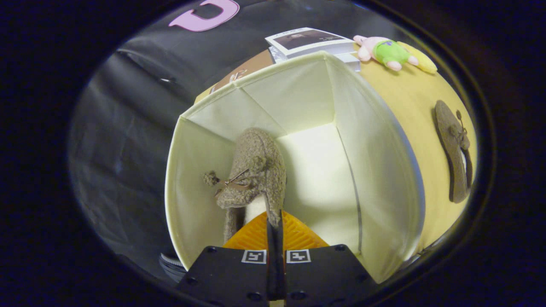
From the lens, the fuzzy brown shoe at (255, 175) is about 13.8 centimeters away.
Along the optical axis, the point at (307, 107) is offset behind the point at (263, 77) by 6.0 centimeters.
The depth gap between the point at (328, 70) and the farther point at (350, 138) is 5.1 centimeters.
